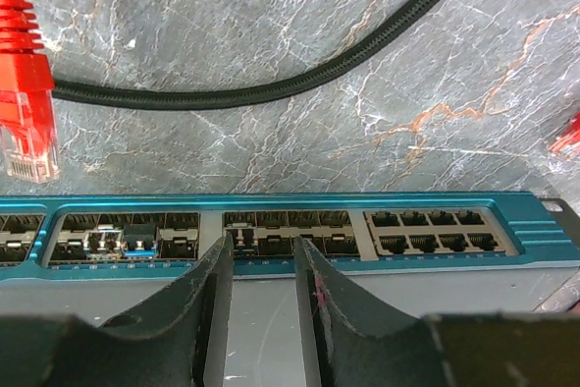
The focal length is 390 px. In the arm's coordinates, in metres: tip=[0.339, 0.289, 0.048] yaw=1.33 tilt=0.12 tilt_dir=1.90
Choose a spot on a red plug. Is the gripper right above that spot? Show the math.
Red plug: pixel (13, 74)
Spot straight below the gripper: (254, 181)
Error right in the picture: about -0.053 m
Error up in the picture: about 0.082 m
Picture right, in the arm's axes = (cos(yaw), sin(yaw)) = (cos(1.33), sin(1.33)) = (0.238, 0.971)
Picture up, in the arm's axes = (-sin(yaw), cos(yaw)) = (-0.971, 0.238)
Move = error right * picture right + error up * picture up = -0.053 * (0.238, 0.971) + 0.082 * (-0.971, 0.238) = (-0.092, -0.032) m
New position = tip + move = (0.339, 0.289) + (-0.092, -0.032) = (0.247, 0.257) m
Distance to move = sqrt((-0.092)^2 + (-0.032)^2) = 0.097 m
Lined up (within 0.02 m)? 0.097 >= 0.02, so no
